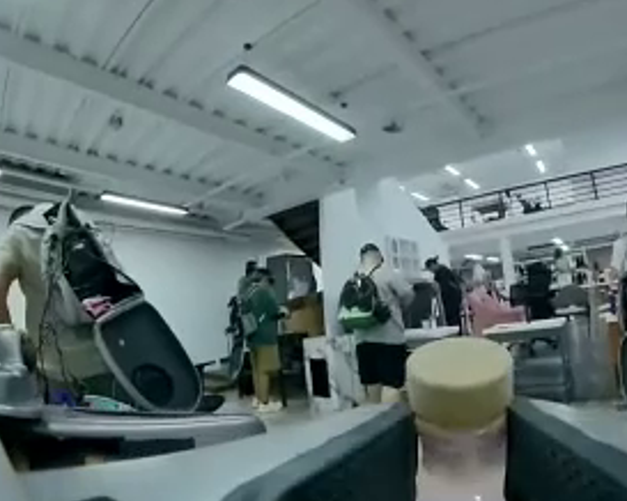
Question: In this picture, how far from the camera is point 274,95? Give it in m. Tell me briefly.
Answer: Point 274,95 has a depth from the camera of 2.339 m.

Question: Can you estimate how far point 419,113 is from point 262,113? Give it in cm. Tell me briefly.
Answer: Straight-line distance, point 262,113 to point 419,113: 142.1 cm.

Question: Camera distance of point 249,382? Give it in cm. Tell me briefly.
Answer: From where the picture was taken, point 249,382 is about 483.9 cm away.

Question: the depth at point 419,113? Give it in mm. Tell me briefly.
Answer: The distance between the lens and point 419,113 is 2972 mm.

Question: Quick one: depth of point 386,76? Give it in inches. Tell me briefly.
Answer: The distance from the camera to point 386,76 is 98.0 in.

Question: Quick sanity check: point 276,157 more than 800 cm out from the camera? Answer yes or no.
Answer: no

